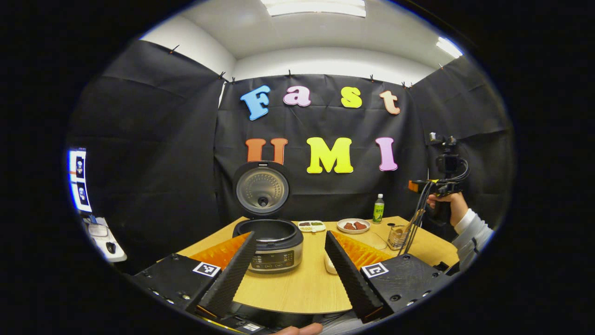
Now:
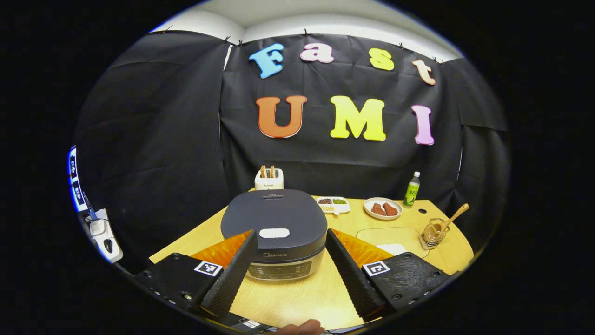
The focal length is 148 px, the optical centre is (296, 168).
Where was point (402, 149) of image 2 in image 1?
[368, 177]
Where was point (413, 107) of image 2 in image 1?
[376, 140]
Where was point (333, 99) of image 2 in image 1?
[308, 141]
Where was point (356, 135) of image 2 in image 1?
[328, 170]
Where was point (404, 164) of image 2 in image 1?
[371, 189]
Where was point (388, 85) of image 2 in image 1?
[356, 122]
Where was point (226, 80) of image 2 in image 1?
[220, 119]
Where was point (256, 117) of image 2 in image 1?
[245, 157]
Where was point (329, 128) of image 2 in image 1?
[306, 165]
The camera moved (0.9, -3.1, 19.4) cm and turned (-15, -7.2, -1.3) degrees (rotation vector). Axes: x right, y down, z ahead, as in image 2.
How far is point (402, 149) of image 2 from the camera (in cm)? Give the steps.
Match in image 1: (368, 177)
Lens distortion: too large to triangulate
Estimated depth ≈ 75.9 cm
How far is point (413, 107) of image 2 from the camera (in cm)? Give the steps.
Match in image 1: (376, 140)
Lens distortion: too large to triangulate
Estimated depth ≈ 68.1 cm
